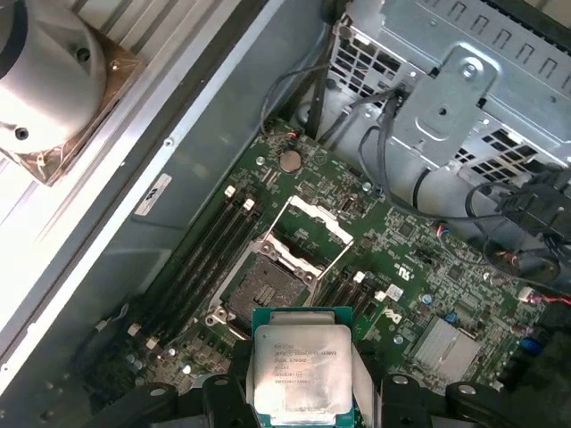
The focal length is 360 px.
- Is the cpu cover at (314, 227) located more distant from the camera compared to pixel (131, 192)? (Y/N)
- Y
